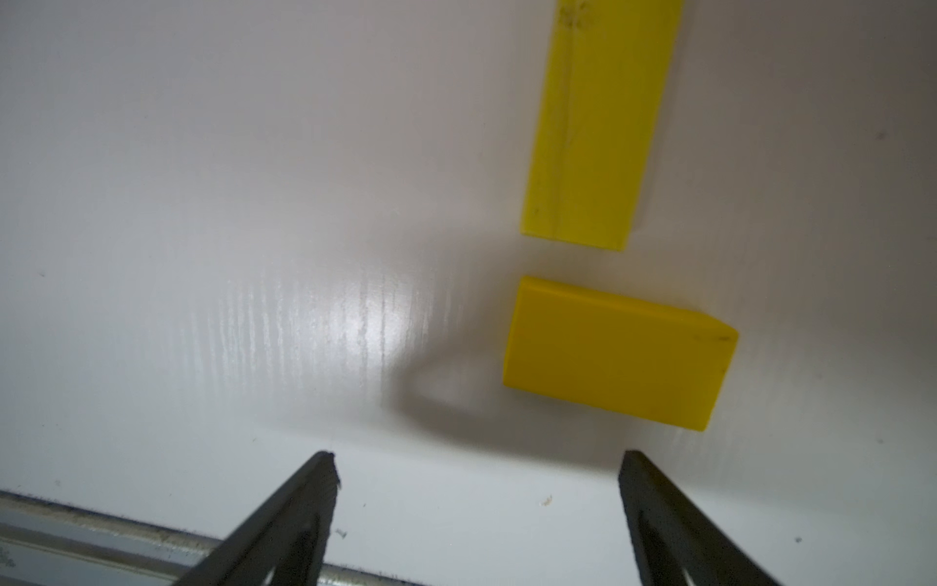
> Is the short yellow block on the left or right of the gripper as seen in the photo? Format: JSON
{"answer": "right"}
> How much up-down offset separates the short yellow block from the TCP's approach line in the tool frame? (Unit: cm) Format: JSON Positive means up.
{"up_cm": 3}
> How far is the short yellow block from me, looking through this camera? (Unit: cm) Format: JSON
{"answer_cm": 10}
